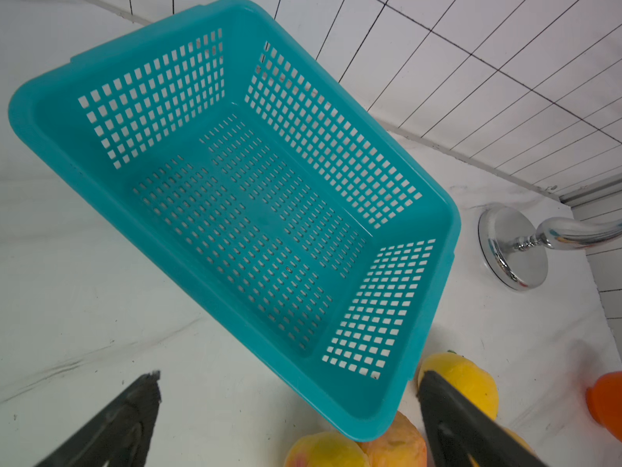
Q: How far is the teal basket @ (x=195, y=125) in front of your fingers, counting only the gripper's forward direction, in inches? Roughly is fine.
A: 11
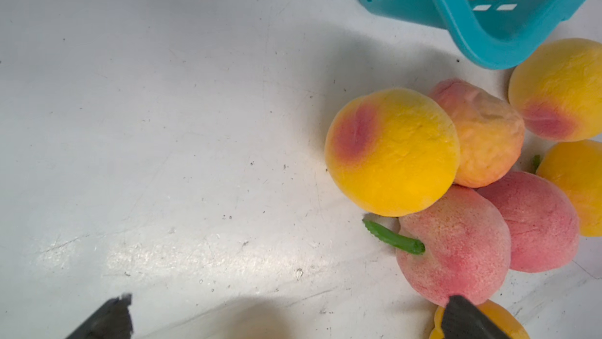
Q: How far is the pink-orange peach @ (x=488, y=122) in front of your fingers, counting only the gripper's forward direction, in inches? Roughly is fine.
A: 5
